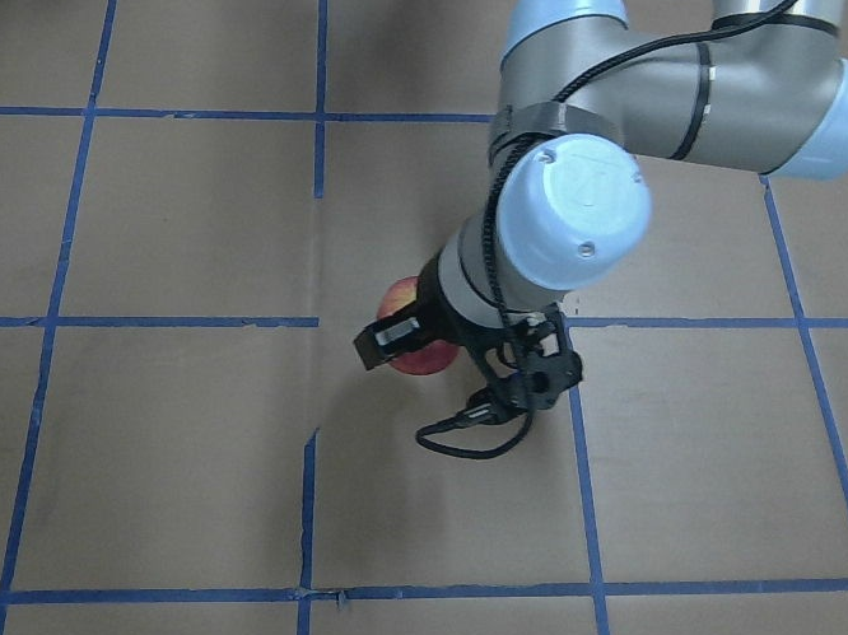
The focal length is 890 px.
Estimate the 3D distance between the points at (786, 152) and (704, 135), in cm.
4.9
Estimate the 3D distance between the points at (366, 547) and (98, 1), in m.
0.680
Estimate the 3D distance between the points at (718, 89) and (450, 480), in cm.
43.7
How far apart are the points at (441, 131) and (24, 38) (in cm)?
48.2
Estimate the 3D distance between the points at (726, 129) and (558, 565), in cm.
42.6
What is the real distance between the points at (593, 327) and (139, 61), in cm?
57.1
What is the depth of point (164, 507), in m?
0.766
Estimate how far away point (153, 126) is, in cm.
95.6
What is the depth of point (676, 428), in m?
0.822
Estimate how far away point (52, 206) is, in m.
0.903
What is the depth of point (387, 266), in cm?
89.0
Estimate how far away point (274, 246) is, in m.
0.894
